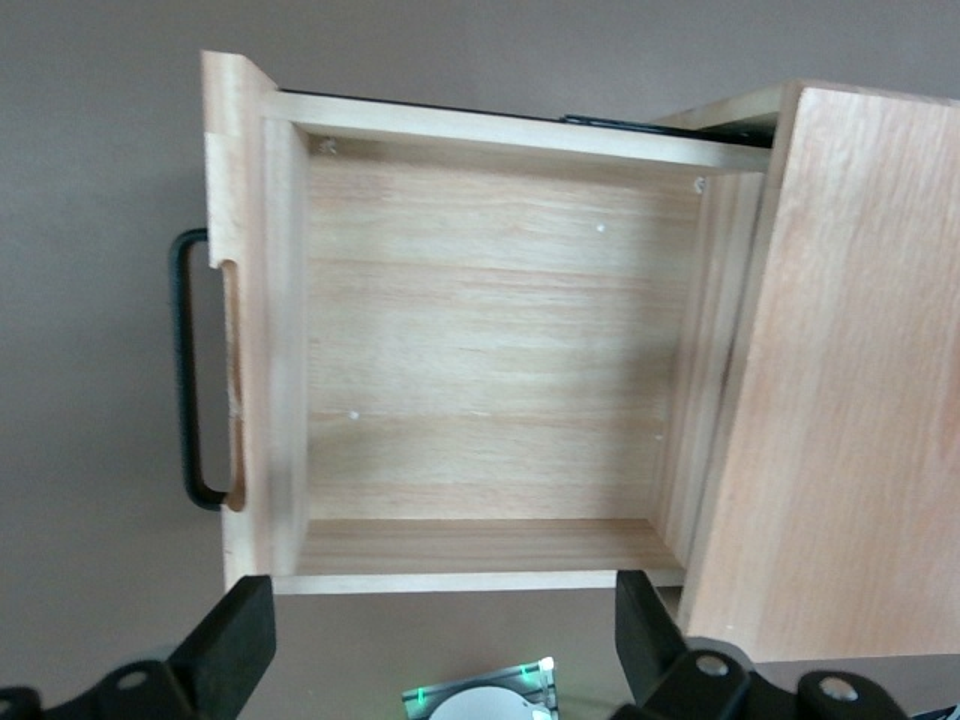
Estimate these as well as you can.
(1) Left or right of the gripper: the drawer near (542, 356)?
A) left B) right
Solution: B
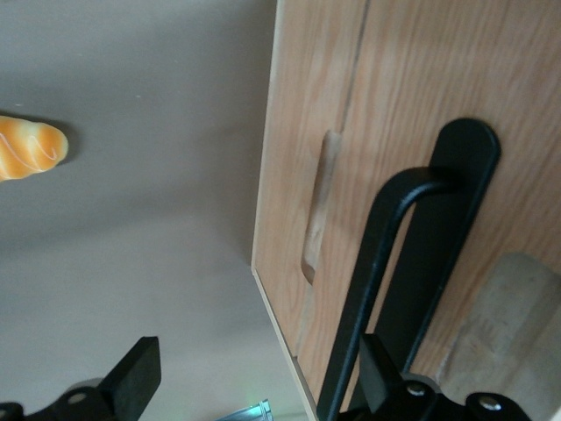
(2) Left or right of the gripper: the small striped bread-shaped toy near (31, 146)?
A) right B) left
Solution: B
